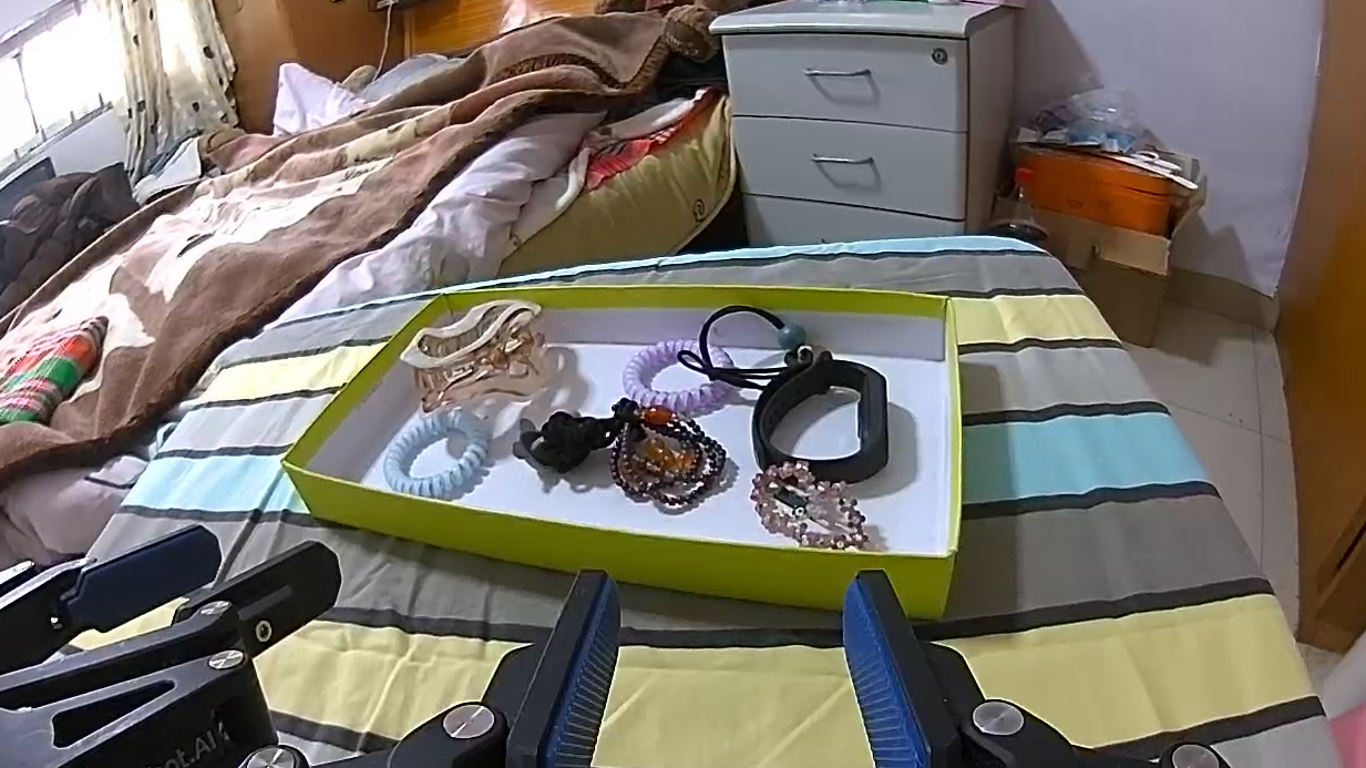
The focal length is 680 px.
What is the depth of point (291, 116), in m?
1.572
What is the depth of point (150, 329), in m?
0.667
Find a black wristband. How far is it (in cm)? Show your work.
Location: (820, 372)
Endpoints: (753, 416), (887, 416)
Size in pixels = 887 - 753 = 134 px
Actual size ≈ 5.3 cm
Depth = focal length * actual size / size in pixels = 680 * 5.3 / 134 = 26.9 cm
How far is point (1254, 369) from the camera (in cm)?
101.0
